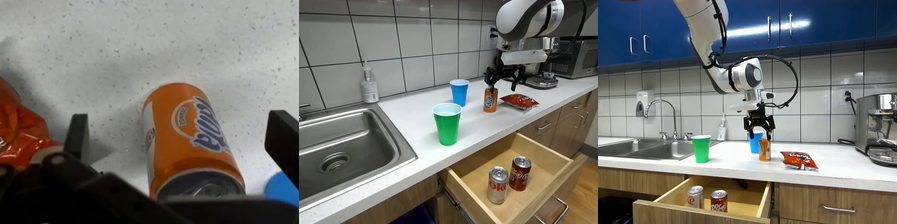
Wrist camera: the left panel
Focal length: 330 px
Question: Give me the range from the camera to the orange can at (191, 138).
Answer: roughly 21.5 cm

Question: Does the spot at pixel (152, 93) sit beyond the 10 cm mark from the camera? Reply YES or NO.
Answer: YES

Question: how far is it the counter at (135, 14) to the orange can at (191, 138)
Answer: roughly 9.9 cm

Question: How far are the spot at pixel (294, 153) and the spot at pixel (87, 134) from each other?
Answer: roughly 8.6 cm

Question: How far does the camera sit from the counter at (135, 14)?
Answer: roughly 24.1 cm

Question: What's the distance from my viewpoint to the spot at pixel (294, 153)?
Answer: roughly 14.4 cm

Question: The spot at pixel (39, 95) vs the spot at pixel (87, 134), which is nearer the lens?
Answer: the spot at pixel (87, 134)

Question: How far into the scene is the spot at pixel (106, 100), counting from the camera?
Answer: roughly 27.9 cm

